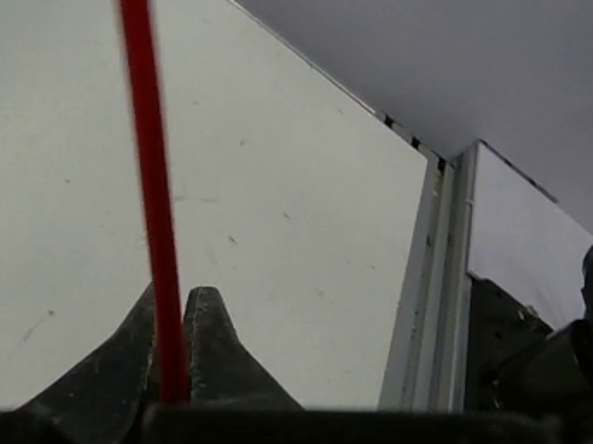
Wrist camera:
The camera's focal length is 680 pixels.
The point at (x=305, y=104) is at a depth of 491 mm.
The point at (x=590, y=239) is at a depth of 654 mm.
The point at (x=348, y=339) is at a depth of 361 mm.
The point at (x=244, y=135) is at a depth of 419 mm.
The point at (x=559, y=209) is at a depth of 652 mm.
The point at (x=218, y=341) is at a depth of 106 mm.
